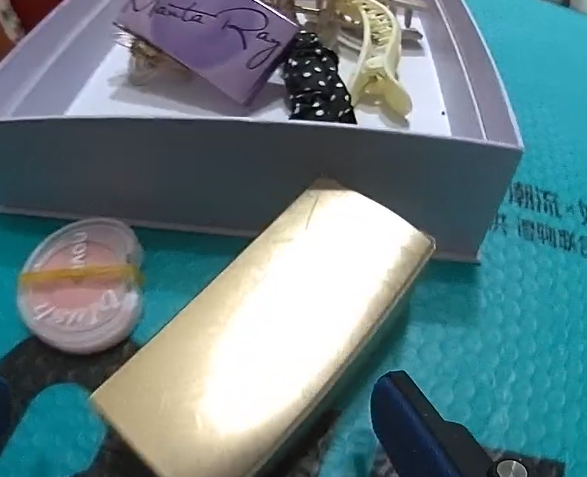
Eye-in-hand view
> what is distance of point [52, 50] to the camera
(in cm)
21.6
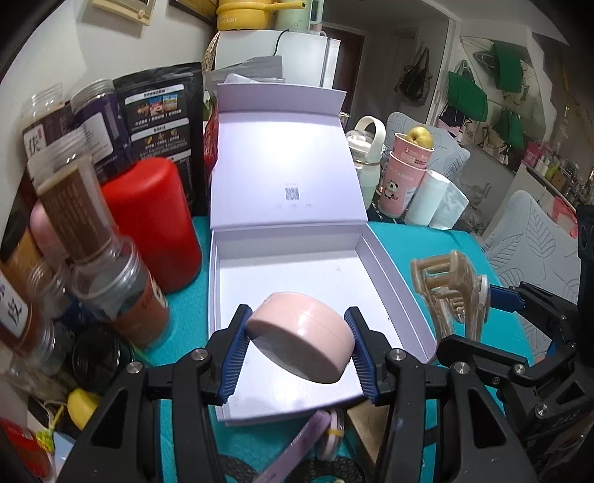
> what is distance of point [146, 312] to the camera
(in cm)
18.4
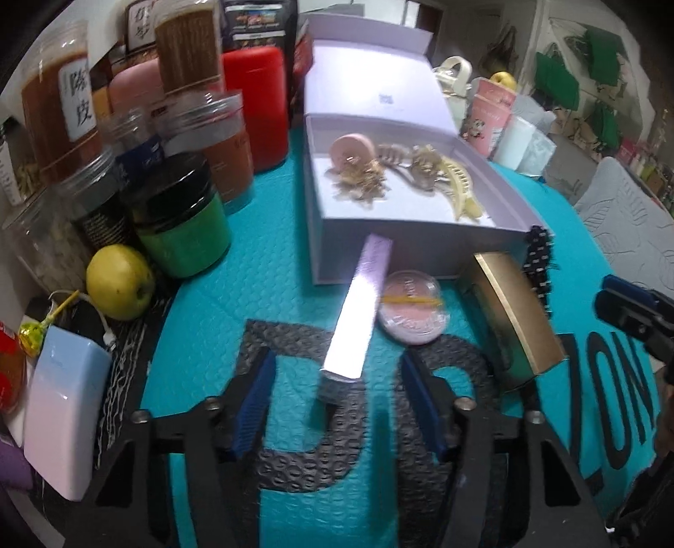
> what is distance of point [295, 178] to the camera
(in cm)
27.8
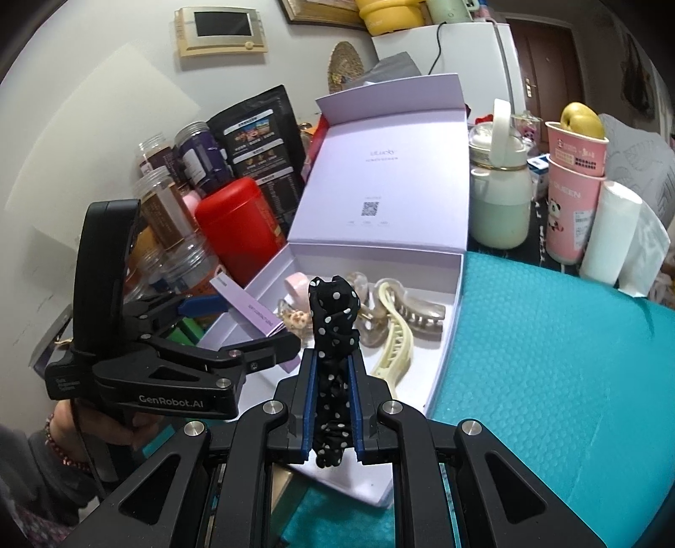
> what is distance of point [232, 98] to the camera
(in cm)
44.5
